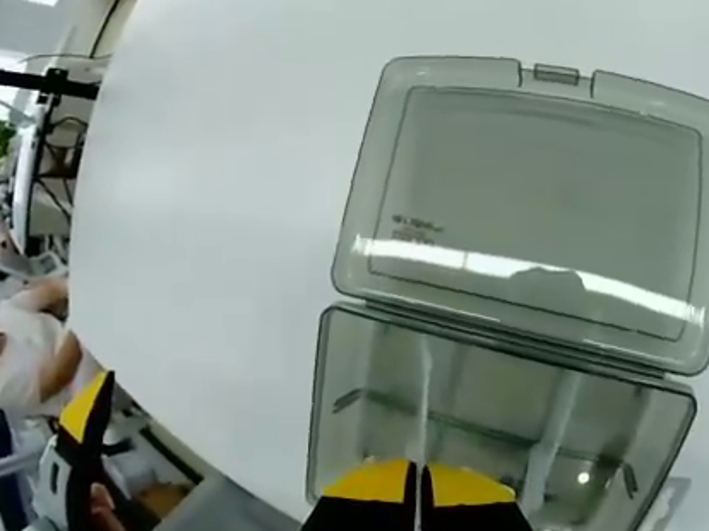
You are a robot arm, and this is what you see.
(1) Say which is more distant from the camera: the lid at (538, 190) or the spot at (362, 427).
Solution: The spot at (362, 427).
